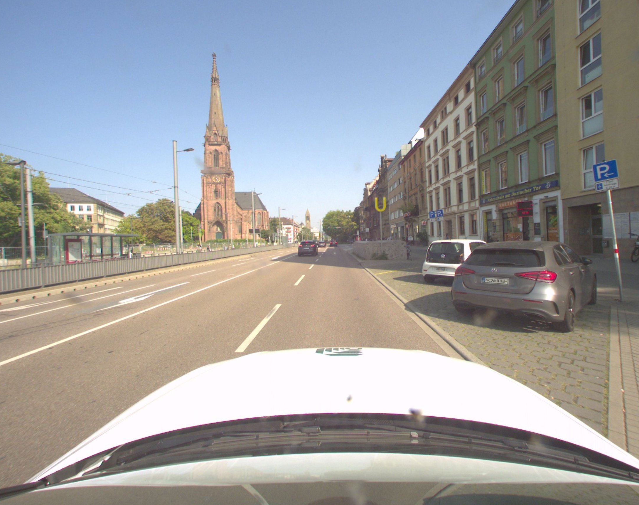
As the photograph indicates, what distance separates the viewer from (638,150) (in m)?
11.3

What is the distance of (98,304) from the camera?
8.15 meters

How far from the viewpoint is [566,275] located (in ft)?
14.1

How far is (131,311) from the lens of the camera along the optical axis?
21.9ft

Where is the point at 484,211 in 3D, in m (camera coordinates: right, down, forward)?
(14.74, -3.64, 24.36)

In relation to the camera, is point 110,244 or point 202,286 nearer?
point 202,286

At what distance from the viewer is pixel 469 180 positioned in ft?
87.6

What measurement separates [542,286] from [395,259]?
16.1m

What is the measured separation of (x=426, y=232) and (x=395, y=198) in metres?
22.0

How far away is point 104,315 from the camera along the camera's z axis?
21.5ft

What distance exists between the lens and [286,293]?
8.45 metres

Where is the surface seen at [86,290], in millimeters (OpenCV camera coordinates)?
(-9058, 1451, 11752)

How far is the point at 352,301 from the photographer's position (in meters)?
7.04

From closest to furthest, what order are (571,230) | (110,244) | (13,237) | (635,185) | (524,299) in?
(524,299) → (635,185) → (571,230) → (110,244) → (13,237)

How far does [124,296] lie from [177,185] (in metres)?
13.8

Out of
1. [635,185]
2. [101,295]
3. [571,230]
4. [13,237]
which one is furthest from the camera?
[13,237]

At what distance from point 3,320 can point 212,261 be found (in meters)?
19.2

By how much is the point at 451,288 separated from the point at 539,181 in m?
17.7

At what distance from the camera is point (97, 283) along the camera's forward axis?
13.5 m

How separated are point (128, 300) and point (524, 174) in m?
24.1

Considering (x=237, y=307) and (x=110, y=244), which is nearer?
(x=237, y=307)

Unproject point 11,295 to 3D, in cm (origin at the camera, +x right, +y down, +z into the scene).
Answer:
(-1031, 140, 1027)

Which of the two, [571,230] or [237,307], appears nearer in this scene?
[237,307]
